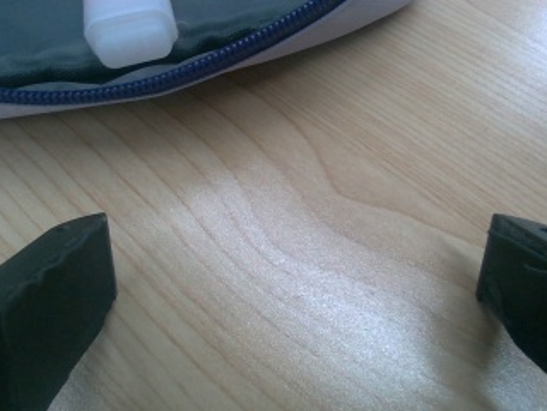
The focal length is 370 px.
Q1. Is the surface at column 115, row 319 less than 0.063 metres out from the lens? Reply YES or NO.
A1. NO.

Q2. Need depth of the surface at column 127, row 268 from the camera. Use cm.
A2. 9.8 centimetres.

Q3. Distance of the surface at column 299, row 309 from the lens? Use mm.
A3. 95 millimetres.

